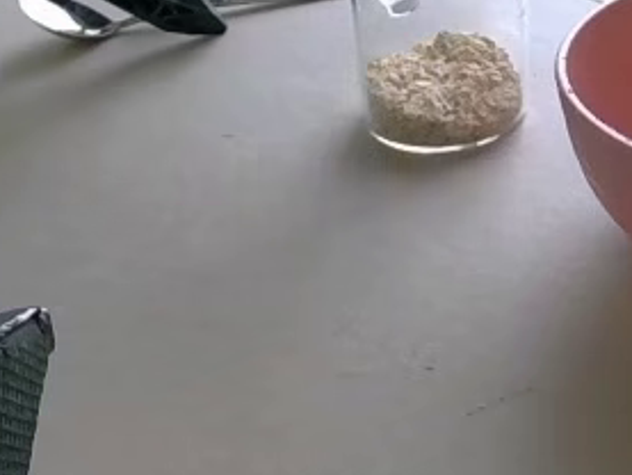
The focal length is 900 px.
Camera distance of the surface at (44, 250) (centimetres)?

about 31.4 cm

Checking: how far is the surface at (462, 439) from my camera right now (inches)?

about 8.5 in

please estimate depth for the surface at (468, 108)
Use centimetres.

about 31.5 cm

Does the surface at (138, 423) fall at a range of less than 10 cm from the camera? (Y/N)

N

